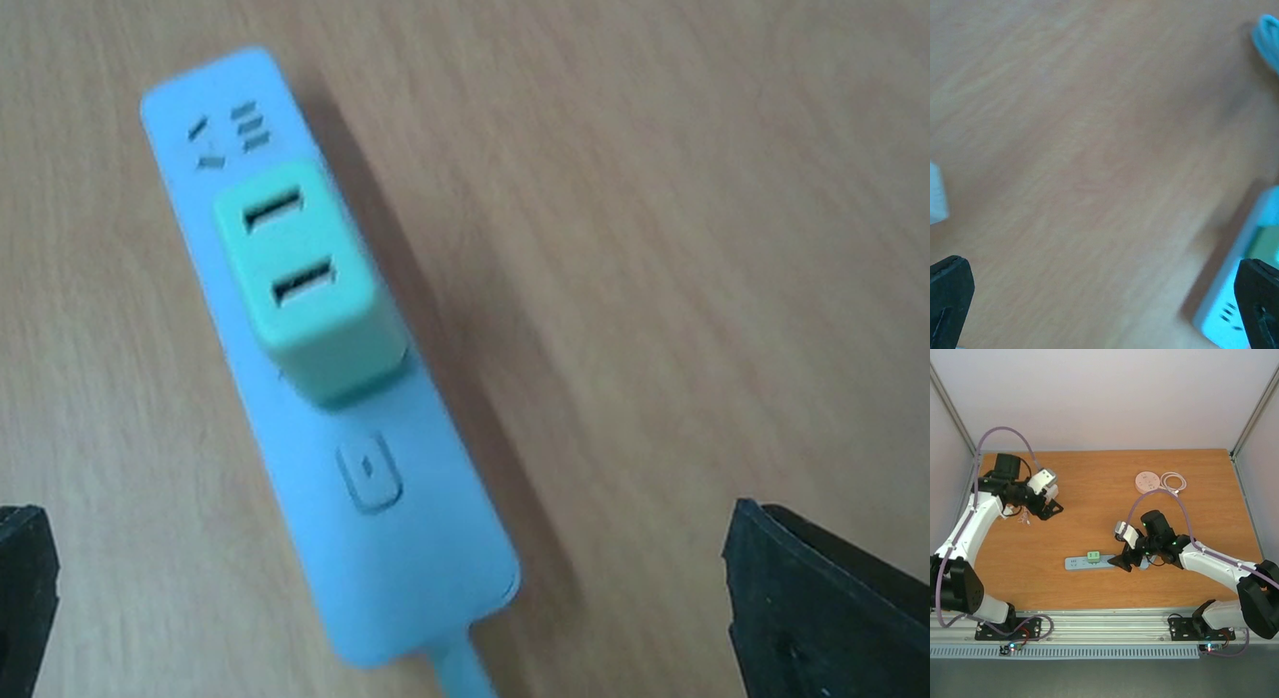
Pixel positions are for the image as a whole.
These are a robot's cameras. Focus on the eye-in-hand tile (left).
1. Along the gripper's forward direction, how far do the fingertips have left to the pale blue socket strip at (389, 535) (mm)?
~53mm.
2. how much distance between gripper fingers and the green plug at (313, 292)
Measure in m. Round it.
~0.06m.
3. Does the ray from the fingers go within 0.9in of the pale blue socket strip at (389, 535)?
No.
